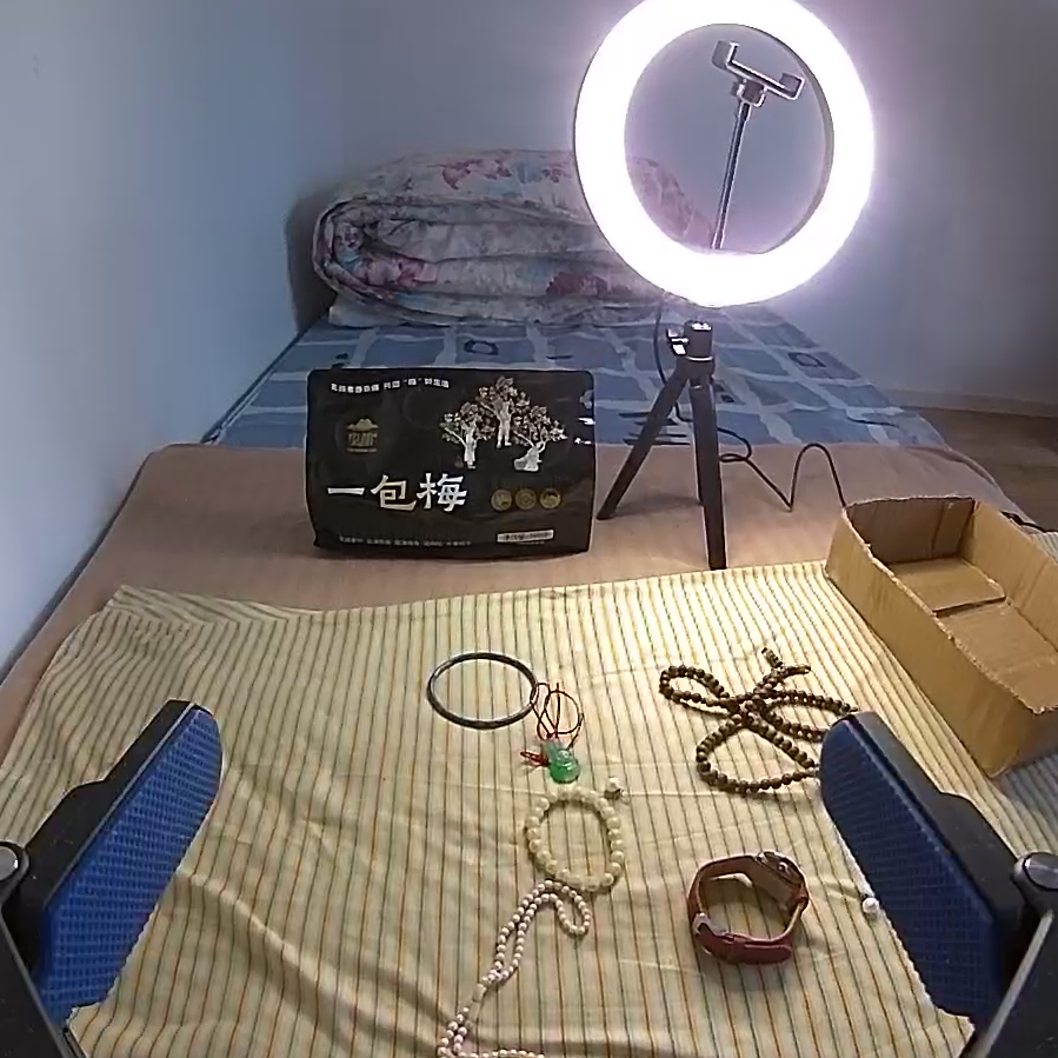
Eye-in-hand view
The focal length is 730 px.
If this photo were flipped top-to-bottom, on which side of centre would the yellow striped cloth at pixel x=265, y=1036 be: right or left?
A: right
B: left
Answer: B
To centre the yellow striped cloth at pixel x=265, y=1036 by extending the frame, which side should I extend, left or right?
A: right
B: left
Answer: B
